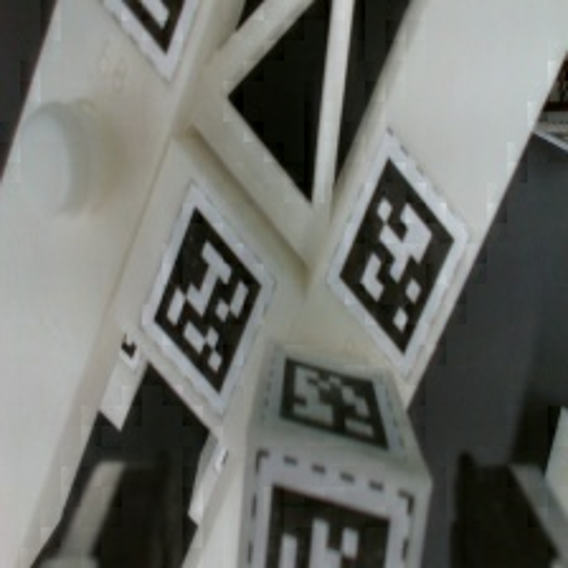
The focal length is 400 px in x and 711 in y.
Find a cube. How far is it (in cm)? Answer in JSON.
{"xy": [335, 475], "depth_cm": 6.8}
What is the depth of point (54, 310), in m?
0.10
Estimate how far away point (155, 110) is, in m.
0.09
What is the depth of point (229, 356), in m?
0.10
